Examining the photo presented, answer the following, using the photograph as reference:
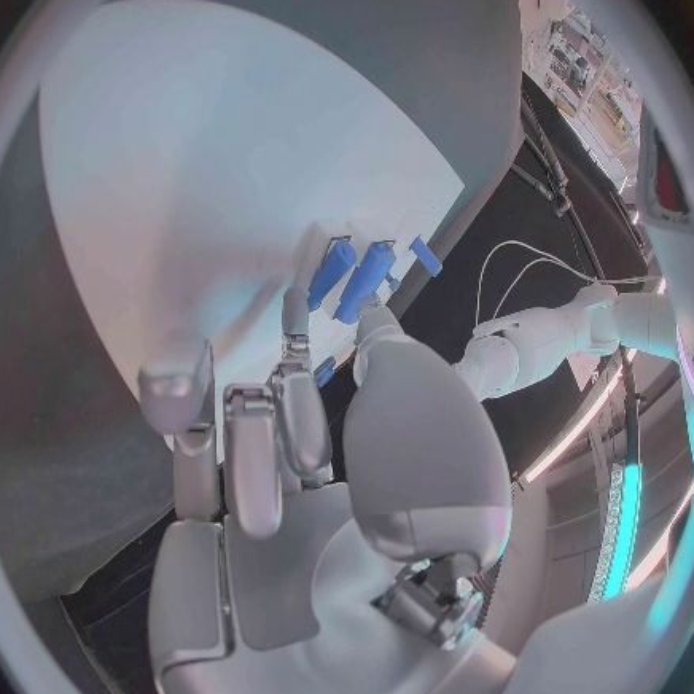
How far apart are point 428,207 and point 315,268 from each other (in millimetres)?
172

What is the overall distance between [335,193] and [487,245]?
72.8 centimetres

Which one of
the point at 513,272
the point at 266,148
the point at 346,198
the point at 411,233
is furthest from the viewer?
the point at 513,272

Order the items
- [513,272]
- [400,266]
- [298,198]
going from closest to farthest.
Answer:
[298,198] < [400,266] < [513,272]

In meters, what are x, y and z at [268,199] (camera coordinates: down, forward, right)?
(-0.050, 0.078, -0.032)

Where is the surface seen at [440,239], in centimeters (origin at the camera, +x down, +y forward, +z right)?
(-17.7, 40.1, 19.2)

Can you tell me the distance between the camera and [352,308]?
0.167 metres

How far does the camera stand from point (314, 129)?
69 mm

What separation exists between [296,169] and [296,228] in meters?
0.028

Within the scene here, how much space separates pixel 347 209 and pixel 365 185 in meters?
0.016

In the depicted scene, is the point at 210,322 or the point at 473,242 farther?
the point at 473,242

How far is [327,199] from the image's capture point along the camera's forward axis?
4.12 inches

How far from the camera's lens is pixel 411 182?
153mm

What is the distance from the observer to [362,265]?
14.3 cm

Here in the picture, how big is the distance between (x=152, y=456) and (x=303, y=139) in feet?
0.736

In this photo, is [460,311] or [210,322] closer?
[210,322]

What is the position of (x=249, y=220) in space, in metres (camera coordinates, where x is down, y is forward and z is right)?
(-0.043, 0.078, -0.040)

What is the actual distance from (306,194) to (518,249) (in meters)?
0.803

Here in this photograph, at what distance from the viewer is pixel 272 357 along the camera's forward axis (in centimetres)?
18.8

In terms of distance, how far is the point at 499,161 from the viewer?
31.6 centimetres

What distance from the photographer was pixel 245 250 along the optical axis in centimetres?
8.8

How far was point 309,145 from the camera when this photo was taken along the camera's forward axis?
74 millimetres

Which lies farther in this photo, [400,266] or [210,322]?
[400,266]
